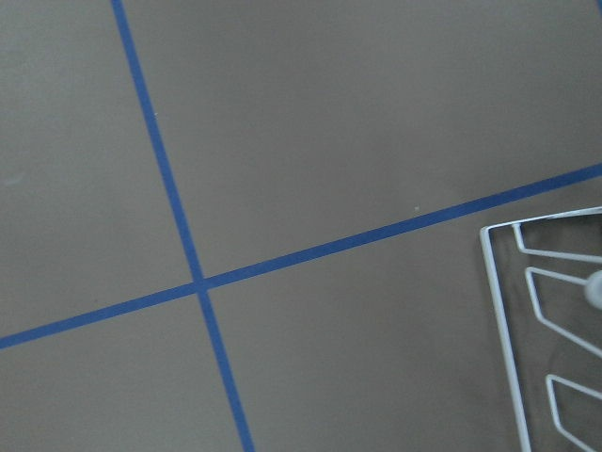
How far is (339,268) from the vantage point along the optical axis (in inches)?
14.95

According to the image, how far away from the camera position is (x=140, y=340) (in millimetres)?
398

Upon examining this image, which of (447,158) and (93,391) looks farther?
(93,391)

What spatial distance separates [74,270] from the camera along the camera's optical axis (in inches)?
15.91

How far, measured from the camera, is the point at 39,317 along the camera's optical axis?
40.8 centimetres

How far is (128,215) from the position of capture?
39.9cm

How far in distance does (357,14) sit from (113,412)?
0.419 meters

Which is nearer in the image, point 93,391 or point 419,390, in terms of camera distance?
point 419,390

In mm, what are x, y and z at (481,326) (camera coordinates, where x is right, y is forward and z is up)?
(151, 366, -83)

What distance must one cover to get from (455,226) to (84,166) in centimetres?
33.8

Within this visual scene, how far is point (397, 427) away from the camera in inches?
14.72

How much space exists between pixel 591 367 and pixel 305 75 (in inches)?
13.49

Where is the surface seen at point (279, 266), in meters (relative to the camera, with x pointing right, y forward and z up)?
(-0.019, 0.385, -0.035)

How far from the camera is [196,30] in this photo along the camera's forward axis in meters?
0.394

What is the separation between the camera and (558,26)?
1.189 feet

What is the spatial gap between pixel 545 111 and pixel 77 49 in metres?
0.419

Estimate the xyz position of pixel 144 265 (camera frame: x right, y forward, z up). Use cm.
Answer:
(-14.2, 39.7, -3.4)

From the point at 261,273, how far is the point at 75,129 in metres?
0.219

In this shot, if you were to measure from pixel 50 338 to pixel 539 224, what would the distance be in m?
0.447

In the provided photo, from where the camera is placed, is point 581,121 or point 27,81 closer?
point 581,121

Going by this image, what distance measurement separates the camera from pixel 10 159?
1.350ft
